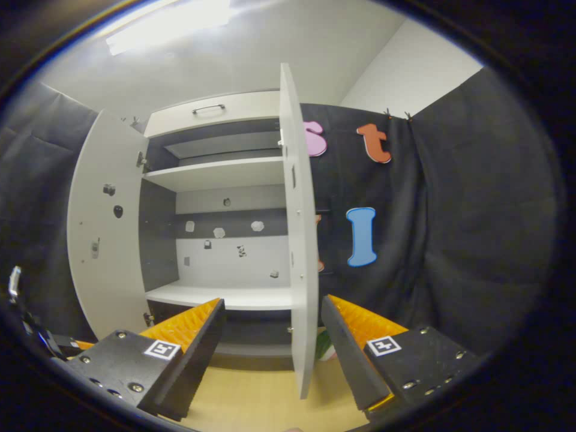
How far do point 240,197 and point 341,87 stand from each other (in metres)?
2.091

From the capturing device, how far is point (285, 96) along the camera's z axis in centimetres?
31.6

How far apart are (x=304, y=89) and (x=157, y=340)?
2.476 m

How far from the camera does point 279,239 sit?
0.784 metres

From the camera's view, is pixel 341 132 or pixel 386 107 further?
pixel 386 107

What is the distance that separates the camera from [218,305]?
126mm

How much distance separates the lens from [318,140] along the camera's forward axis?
911 mm

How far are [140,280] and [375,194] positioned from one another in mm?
1095

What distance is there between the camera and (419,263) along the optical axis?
0.909 metres

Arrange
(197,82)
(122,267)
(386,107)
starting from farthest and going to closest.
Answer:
(197,82) > (386,107) > (122,267)

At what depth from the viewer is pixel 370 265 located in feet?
3.002

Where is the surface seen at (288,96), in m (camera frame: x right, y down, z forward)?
(0.006, -0.234, 0.274)

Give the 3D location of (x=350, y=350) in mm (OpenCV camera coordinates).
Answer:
(35, 80, 75)

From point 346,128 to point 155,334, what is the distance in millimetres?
1137

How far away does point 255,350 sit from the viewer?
0.521m

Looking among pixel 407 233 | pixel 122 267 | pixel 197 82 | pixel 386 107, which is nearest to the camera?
pixel 122 267

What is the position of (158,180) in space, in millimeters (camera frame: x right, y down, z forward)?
(-466, -152, 572)

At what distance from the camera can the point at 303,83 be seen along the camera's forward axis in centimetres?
168.6

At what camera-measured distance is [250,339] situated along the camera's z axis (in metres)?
0.596

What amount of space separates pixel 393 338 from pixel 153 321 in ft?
2.405

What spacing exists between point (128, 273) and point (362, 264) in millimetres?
998

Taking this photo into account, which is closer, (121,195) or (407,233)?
(121,195)
